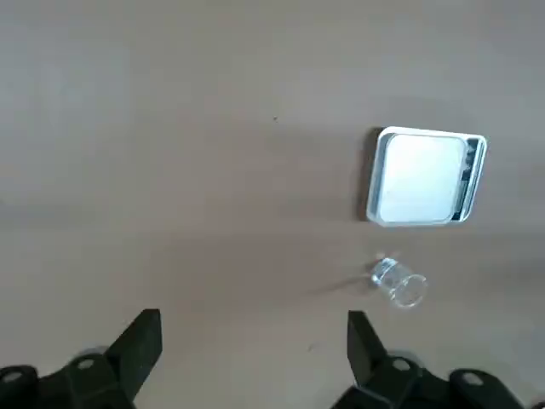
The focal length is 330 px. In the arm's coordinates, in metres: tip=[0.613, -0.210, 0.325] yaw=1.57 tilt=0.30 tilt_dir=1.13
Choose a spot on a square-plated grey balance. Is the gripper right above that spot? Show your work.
Square-plated grey balance: pixel (421, 176)
Going straight down, the gripper lands at: (208, 188)
Offset right in the picture ≈ 0.319 m
Offset up in the picture ≈ 0.008 m
Picture right, in the arm's axes = (cos(yaw), sin(yaw)) = (cos(1.57), sin(1.57)) = (0.001, 1.000)
Picture up, in the arm's axes = (-sin(yaw), cos(yaw)) = (-1.000, 0.001)
Move = offset right × picture right + offset up × picture up = 0.319 × (0.001, 1.000) + 0.008 × (-1.000, 0.001) = (-0.008, 0.319) m
Target = tip + move = (0.613, -0.210) + (-0.008, 0.319) = (0.605, 0.109) m
Distance to move = √((-0.008)² + 0.319²) = 0.319 m
Lined up (within 0.02 m)? 0.319 ≥ 0.02, so no
